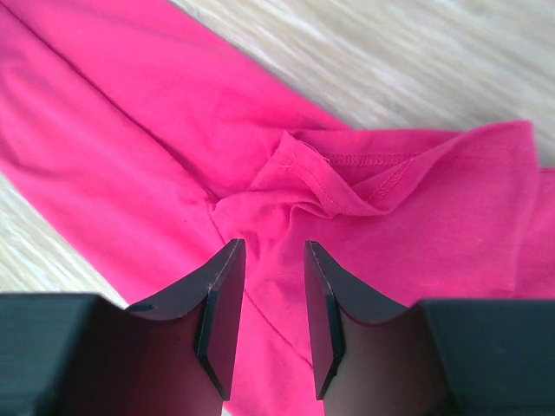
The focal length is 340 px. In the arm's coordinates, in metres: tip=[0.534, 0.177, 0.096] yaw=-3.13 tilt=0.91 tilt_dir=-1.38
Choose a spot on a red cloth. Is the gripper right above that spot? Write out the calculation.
Red cloth: at (154, 145)
Spot straight below the gripper: (295, 239)
Gap right in the picture ≈ -0.102 m
Gap up in the picture ≈ 0.062 m
Picture right, in the arm's axes = (cos(yaw), sin(yaw)) = (cos(-3.13), sin(-3.13)) = (-1.000, -0.012)
Picture up, in the arm's axes = (-sin(yaw), cos(yaw)) = (0.012, -1.000)
Move = gap right × picture right + gap up × picture up = -0.102 × (-1.000, -0.012) + 0.062 × (0.012, -1.000) = (0.103, -0.061) m
New position = tip + move = (0.534, 0.177) + (0.103, -0.061) = (0.637, 0.116) m
Length of the move = √(0.103² + (-0.061)²) = 0.120 m
Lined up (within 0.02 m)? 0.120 ≥ 0.02, so no
